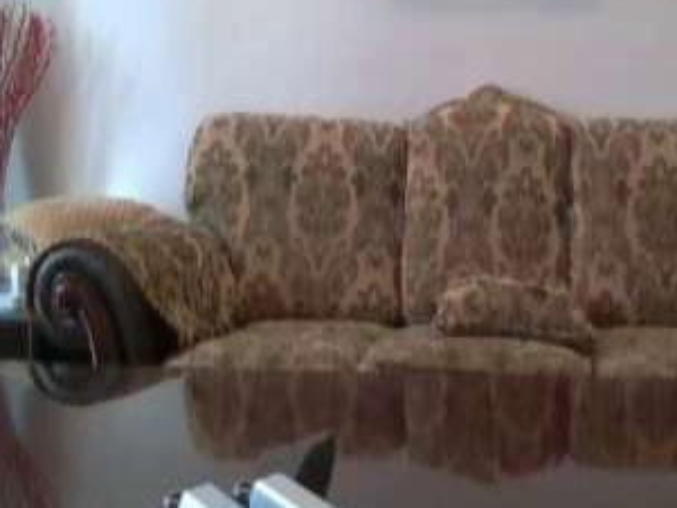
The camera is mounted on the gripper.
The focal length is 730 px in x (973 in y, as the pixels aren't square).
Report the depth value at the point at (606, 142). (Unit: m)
2.25 m
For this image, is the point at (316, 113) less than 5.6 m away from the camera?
yes
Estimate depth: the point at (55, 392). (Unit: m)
1.34 m
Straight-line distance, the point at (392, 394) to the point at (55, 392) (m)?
0.57 m
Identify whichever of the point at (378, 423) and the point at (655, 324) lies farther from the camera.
the point at (655, 324)
